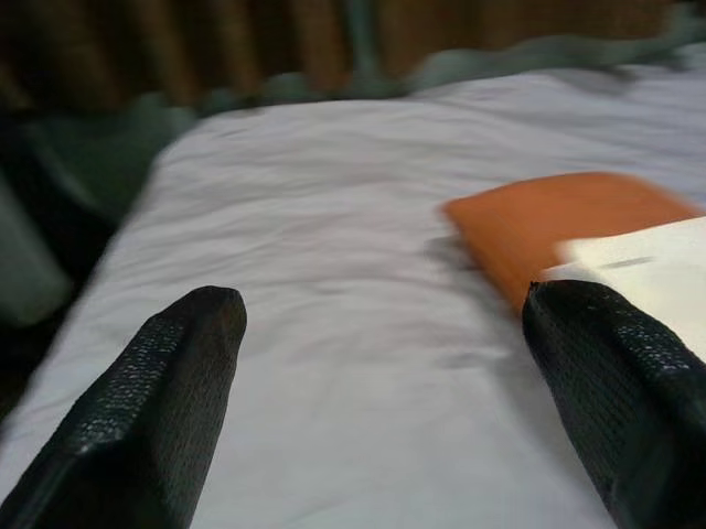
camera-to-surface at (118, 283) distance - 527mm
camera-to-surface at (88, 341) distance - 457mm
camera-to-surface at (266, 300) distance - 474mm
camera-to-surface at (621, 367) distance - 68mm
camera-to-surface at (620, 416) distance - 68mm
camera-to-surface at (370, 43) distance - 867mm
